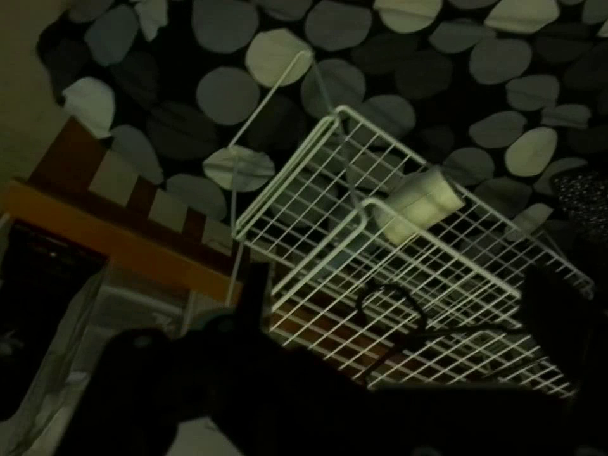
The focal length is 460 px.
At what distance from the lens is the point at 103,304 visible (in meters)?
1.82

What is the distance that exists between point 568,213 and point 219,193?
1.921 ft

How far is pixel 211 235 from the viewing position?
0.83 m

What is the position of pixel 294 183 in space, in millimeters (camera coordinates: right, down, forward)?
(-16, -72, 765)

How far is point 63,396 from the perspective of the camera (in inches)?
59.52

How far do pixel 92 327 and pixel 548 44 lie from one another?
5.572 ft

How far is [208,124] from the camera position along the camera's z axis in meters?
0.73

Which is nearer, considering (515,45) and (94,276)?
(515,45)

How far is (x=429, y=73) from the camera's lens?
0.67m

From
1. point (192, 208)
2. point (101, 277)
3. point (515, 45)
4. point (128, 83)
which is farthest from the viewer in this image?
point (101, 277)

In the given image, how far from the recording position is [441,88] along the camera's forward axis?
682mm

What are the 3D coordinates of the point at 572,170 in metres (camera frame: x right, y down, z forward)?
(0.442, -0.096, 0.765)

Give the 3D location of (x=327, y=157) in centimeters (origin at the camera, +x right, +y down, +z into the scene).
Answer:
(3.7, -11.1, 73.3)

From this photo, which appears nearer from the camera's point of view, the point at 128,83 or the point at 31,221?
the point at 31,221

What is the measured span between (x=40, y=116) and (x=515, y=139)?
4.819ft

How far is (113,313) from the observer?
1.82 meters

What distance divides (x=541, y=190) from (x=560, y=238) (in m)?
0.14

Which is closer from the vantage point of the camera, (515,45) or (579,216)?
(515,45)

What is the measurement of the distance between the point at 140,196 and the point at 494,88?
23.08 inches

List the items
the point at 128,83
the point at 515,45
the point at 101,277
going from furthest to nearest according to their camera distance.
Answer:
the point at 101,277
the point at 128,83
the point at 515,45

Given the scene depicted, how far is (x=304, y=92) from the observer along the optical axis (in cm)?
68.6

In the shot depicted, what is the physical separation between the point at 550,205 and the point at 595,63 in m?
0.26

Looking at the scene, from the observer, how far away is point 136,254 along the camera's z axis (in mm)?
719
